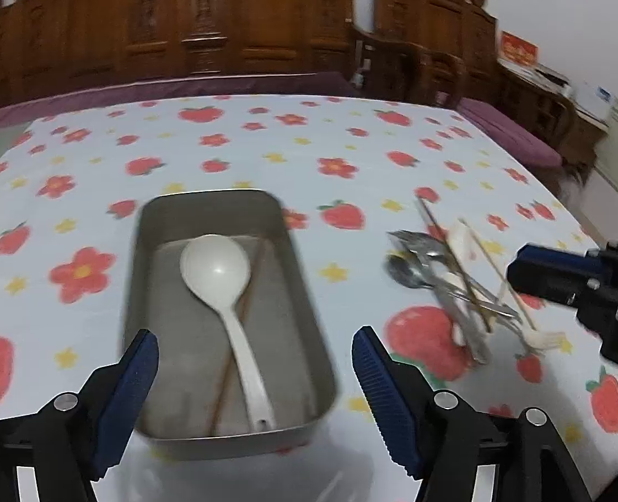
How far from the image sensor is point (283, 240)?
0.28 m

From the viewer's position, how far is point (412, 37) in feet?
4.04

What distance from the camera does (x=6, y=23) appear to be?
711mm

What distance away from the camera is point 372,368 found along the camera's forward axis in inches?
4.09

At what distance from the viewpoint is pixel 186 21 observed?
0.99 metres

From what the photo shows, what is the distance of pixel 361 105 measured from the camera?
67.4cm

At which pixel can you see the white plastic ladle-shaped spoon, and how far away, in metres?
(225,291), 0.259 metres

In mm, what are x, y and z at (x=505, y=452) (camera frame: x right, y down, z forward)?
(53, 51, 65)

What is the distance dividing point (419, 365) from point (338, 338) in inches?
2.81

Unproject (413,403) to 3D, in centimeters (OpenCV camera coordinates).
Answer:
(2.9, 4.0, 8.2)

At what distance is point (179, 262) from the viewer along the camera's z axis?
0.29 m

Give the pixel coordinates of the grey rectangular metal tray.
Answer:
[315,329]

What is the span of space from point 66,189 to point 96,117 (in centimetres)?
26.3

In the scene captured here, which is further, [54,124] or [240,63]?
[240,63]

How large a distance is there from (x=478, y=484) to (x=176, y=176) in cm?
45.0

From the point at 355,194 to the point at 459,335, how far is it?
21.5cm

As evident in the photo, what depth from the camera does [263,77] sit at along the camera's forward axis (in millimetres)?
1105

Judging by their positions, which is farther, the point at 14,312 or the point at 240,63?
the point at 240,63

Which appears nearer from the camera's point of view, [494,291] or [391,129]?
[494,291]
